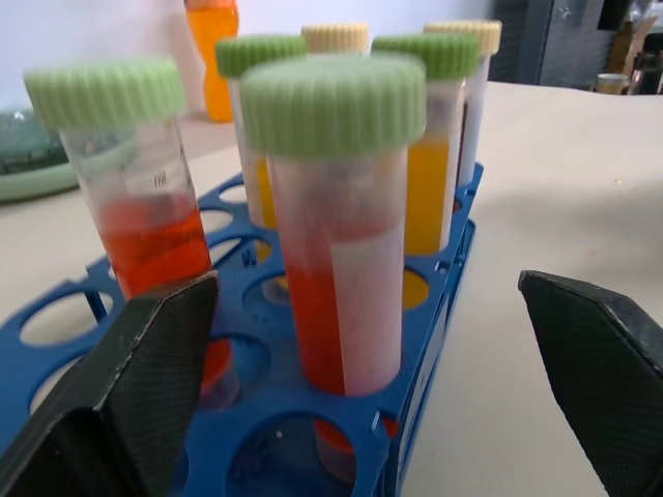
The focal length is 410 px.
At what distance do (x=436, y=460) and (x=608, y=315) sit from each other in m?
0.09

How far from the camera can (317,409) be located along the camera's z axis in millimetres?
99

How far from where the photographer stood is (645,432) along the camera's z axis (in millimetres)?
62

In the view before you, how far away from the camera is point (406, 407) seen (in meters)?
0.10

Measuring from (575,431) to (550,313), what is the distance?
0.02 metres

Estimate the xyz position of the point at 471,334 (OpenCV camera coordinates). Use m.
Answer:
(0.062, 0.037, 0.180)

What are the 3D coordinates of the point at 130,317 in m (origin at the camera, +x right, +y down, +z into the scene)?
(-0.034, 0.011, 0.069)

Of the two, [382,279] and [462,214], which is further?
[462,214]

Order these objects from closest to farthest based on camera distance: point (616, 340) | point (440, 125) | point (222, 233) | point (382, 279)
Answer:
point (616, 340) < point (382, 279) < point (440, 125) < point (222, 233)

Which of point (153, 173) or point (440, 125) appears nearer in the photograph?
point (153, 173)

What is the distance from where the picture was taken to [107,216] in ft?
0.35

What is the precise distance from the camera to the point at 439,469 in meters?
0.13

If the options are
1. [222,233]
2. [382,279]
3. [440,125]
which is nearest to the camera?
[382,279]

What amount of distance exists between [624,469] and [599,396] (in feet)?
0.04

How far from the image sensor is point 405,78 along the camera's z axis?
0.227 feet

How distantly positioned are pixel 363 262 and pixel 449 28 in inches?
5.57

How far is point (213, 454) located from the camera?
0.295 ft

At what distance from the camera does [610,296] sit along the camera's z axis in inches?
2.90

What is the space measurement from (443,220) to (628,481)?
4.07 inches

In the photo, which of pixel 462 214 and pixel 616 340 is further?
pixel 462 214

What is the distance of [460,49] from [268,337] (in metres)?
0.10

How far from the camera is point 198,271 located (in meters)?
0.13

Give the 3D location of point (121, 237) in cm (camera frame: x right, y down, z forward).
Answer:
(-5.7, -0.4, 11.1)
